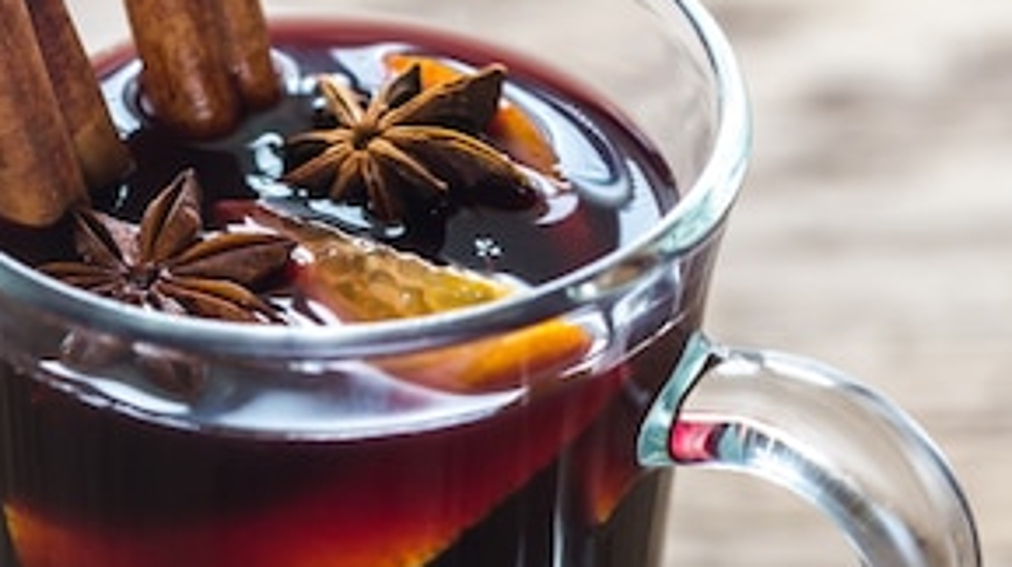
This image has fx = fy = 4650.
The distance from the camera to the rim of glass is 396 mm.
From the viewpoint of this photo, the orange slice at [302, 530] is 413 mm away.
